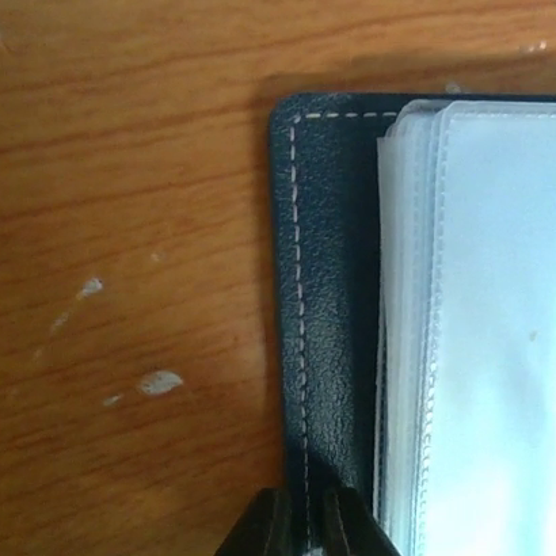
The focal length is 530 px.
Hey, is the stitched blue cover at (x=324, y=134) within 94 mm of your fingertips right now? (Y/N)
Y
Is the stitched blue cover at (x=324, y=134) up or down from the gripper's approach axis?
up
